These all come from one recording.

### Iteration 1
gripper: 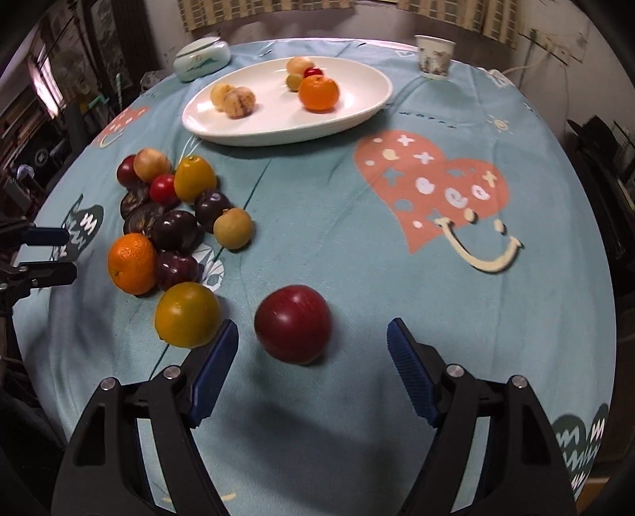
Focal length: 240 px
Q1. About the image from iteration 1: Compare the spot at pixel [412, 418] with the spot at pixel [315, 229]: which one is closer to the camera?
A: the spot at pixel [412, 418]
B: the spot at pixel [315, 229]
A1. A

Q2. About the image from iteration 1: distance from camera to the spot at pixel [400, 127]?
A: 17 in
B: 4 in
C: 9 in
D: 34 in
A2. C


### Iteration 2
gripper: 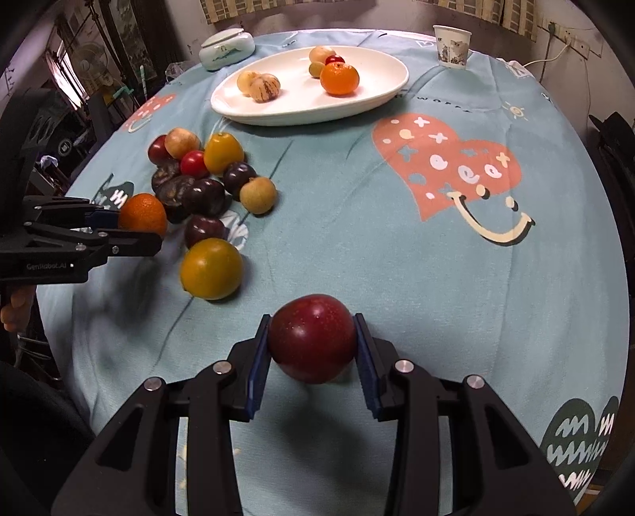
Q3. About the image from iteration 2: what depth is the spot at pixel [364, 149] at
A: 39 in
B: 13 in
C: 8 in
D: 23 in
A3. C

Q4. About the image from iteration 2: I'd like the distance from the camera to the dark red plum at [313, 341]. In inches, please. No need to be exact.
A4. 4 in

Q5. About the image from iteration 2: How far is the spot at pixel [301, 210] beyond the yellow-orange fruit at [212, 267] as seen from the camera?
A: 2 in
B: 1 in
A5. A

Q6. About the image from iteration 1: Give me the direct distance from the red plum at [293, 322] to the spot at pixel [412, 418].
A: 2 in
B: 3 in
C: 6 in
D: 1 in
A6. B

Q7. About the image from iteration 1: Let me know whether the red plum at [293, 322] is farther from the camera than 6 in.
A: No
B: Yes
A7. A

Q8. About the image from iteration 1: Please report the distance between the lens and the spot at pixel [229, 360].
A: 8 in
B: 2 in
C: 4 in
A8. C

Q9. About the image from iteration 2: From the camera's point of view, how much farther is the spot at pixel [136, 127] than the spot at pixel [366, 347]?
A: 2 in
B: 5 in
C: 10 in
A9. C

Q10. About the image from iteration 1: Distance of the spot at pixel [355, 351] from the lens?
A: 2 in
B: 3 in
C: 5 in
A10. C

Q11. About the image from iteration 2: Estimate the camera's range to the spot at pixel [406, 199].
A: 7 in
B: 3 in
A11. A

